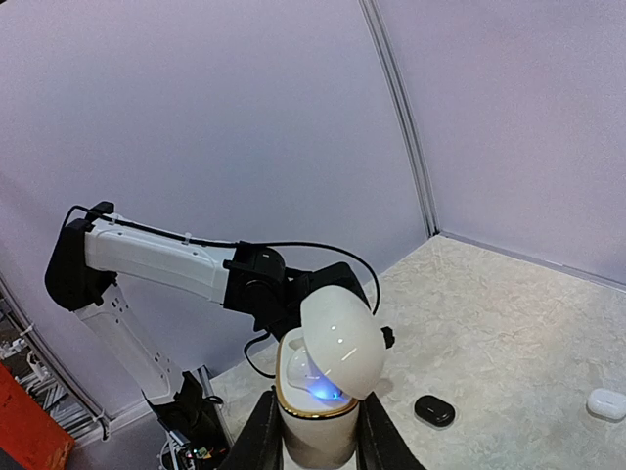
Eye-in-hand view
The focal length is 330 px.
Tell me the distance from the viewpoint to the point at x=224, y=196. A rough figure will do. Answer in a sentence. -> Relative to the camera, the point at x=224, y=196 sits at a depth of 66 cm.
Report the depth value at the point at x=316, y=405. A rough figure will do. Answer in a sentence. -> The picture puts the point at x=316, y=405 at a depth of 8 cm.
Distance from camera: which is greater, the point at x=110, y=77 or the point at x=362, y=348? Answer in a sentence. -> Of the pair the point at x=110, y=77 and the point at x=362, y=348, the one farther out is the point at x=110, y=77.
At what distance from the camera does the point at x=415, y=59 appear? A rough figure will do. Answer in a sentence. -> Measured from the camera, the point at x=415, y=59 is 70 cm away.
